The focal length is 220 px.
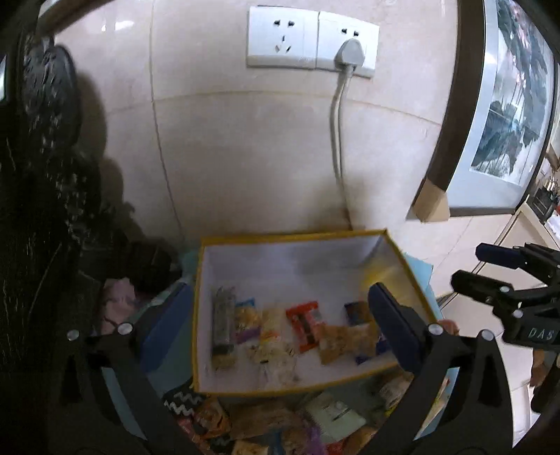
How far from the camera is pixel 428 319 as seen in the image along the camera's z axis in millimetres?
239

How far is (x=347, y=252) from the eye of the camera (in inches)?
15.19

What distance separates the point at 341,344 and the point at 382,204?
0.888ft

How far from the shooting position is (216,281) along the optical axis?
36.9cm

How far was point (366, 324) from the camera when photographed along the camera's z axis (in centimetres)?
31.3

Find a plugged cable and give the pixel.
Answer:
(347, 56)

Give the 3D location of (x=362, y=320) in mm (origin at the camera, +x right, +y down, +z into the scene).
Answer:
(146, 170, 330)

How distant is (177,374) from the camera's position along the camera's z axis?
0.249 meters

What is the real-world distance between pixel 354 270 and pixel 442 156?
11.54 inches

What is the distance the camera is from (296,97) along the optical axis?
250 millimetres

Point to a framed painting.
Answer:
[504, 123]

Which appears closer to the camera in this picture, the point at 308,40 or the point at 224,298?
the point at 308,40

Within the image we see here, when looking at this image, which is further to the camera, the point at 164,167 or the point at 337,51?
the point at 164,167

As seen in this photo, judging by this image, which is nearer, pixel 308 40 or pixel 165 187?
pixel 308 40

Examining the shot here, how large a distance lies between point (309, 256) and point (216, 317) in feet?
0.631

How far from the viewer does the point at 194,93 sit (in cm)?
22.7

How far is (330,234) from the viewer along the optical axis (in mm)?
356

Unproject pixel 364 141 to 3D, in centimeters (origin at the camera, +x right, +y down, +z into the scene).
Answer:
(13.2, -12.6, 30.1)

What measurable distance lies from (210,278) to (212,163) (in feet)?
0.611
